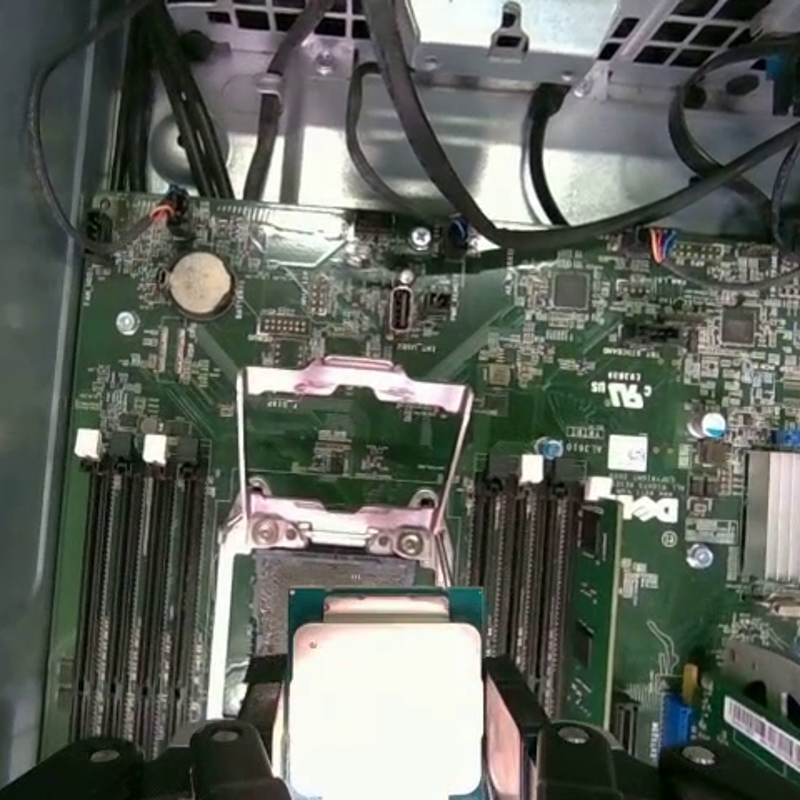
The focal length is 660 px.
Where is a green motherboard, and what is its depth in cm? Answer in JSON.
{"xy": [577, 370], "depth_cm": 22.1}
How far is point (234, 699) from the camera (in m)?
0.211
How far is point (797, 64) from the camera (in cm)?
17.5
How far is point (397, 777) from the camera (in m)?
0.141
